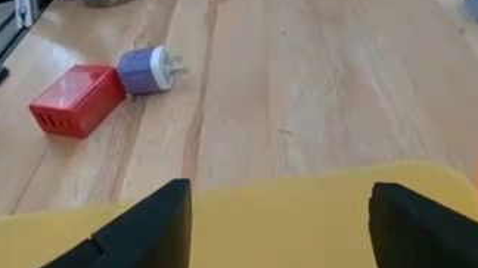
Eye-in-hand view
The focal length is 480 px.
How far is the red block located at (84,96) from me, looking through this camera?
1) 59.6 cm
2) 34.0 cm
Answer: 2) 34.0 cm
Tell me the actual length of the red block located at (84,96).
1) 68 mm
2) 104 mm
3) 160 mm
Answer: 1) 68 mm
